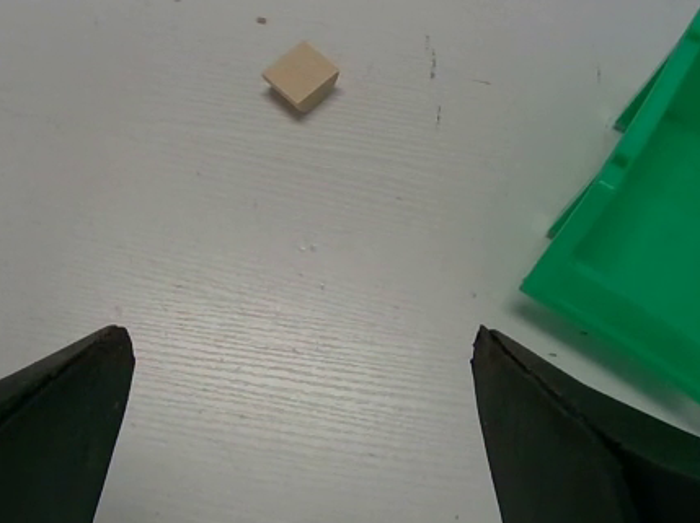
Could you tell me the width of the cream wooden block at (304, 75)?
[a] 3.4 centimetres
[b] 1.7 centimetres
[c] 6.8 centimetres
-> a
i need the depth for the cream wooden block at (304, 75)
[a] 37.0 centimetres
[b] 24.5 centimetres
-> a
